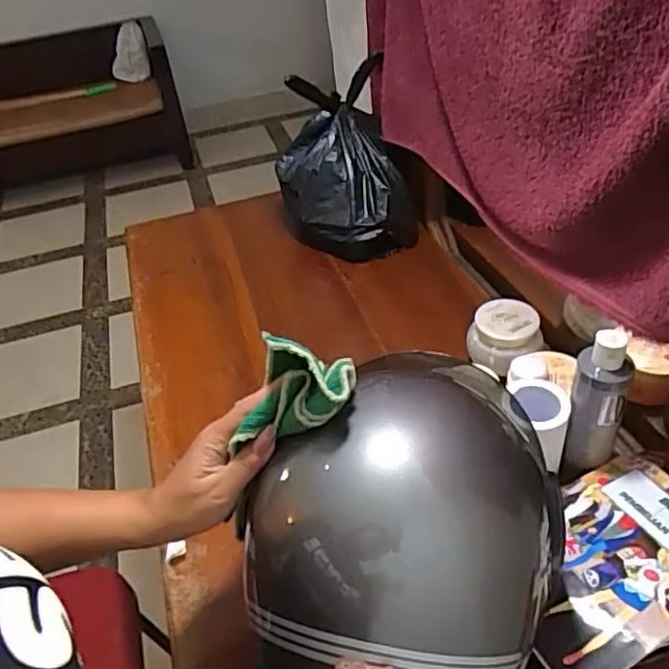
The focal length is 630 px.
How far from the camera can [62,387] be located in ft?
7.262

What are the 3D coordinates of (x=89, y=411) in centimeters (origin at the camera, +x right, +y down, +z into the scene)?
(-78.3, 24.6, 201.7)

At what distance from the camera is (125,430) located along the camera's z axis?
2009 mm

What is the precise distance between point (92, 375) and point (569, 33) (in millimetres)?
1954

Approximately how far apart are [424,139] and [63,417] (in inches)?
63.29

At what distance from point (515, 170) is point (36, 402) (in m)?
2.014

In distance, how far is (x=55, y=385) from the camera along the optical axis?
7.313 feet

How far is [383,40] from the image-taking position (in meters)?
0.945

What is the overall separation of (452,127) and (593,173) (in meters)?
0.306

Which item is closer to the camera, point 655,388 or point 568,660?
point 568,660

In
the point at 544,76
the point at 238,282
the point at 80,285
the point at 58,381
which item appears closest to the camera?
the point at 544,76

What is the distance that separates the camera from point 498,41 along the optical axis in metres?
0.658

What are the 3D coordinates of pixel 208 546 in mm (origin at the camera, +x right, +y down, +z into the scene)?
(-126, 212, 628)

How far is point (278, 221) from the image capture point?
106.6cm

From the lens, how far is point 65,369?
2.256 metres

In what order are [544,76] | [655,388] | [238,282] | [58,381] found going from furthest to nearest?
[58,381] → [238,282] → [655,388] → [544,76]

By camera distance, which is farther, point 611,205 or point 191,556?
point 191,556

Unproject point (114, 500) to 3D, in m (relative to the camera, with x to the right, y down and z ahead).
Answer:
(-0.162, 0.122, 0.465)

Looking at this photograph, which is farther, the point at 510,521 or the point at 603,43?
the point at 603,43

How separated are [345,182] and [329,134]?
0.089 metres

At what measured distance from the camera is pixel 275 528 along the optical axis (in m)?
0.470

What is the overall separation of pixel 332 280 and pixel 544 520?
1.753 feet

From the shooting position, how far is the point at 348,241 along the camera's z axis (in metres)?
0.970
